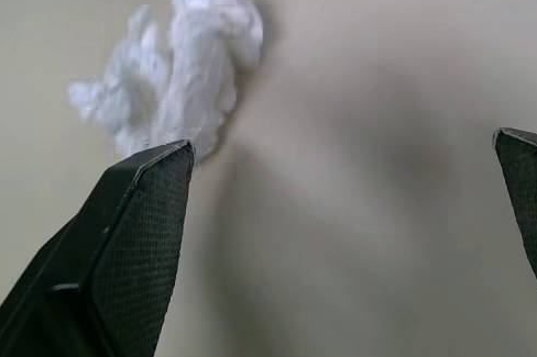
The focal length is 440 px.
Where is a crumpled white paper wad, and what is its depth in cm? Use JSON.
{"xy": [175, 79], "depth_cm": 11.6}
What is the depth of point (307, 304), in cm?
10.7
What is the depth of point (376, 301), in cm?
10.7
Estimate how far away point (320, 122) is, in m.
0.13
